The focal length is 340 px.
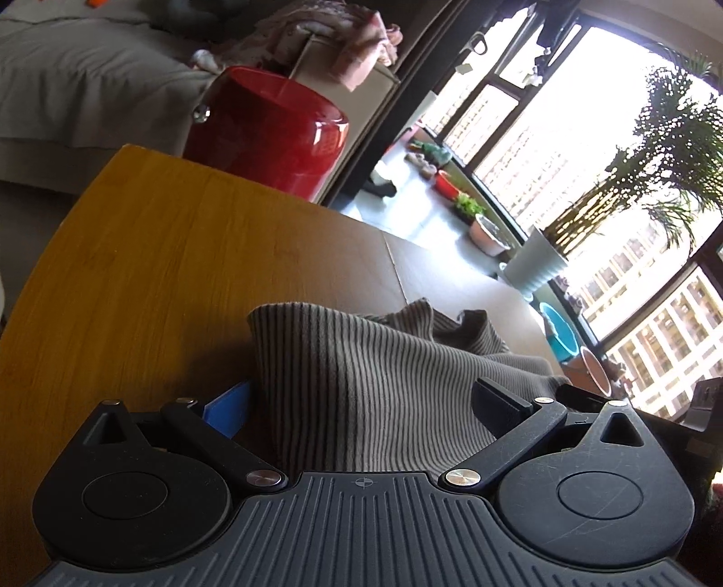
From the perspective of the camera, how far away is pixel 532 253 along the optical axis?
1.77 m

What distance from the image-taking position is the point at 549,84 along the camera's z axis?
216.3cm

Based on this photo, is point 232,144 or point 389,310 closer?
point 389,310

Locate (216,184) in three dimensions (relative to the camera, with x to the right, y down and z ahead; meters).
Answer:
(-0.120, -0.094, 0.249)

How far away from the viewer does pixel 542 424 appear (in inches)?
3.01

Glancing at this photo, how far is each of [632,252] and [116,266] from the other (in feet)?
7.58

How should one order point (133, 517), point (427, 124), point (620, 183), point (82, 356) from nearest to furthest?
1. point (133, 517)
2. point (82, 356)
3. point (620, 183)
4. point (427, 124)

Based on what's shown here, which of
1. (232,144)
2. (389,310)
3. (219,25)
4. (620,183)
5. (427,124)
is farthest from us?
(427,124)

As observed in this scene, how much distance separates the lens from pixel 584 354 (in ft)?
4.66

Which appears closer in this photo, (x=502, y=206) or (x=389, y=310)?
(x=389, y=310)

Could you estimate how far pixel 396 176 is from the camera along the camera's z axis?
89.42 inches

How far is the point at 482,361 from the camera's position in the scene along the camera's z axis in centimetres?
21.0

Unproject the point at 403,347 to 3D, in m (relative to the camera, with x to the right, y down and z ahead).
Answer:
(0.022, 0.026, 0.174)

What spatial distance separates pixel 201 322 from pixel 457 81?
409.4cm

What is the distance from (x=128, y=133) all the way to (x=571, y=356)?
2041 millimetres

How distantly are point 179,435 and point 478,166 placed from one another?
321.1 cm

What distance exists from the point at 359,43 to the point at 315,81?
13.2 cm

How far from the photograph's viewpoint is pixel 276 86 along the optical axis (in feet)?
1.49

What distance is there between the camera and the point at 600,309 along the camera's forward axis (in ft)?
5.74

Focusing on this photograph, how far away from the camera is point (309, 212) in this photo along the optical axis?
0.971ft

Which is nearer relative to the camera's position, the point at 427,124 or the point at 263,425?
the point at 263,425

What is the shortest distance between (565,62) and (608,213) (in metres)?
1.67

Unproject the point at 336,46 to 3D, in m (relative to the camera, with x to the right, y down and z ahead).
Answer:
(-0.056, -0.548, 0.584)
